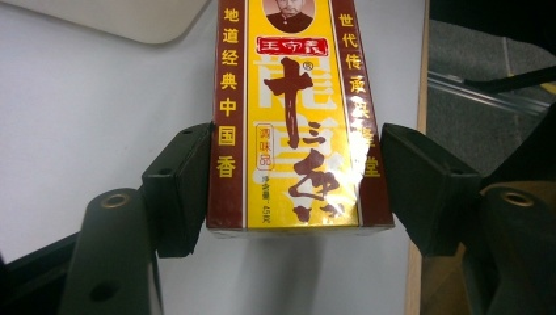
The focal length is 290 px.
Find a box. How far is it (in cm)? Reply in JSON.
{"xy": [298, 183], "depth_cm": 8.4}
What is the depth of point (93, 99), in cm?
16.4
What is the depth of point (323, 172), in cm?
8.6
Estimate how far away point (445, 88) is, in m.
1.18
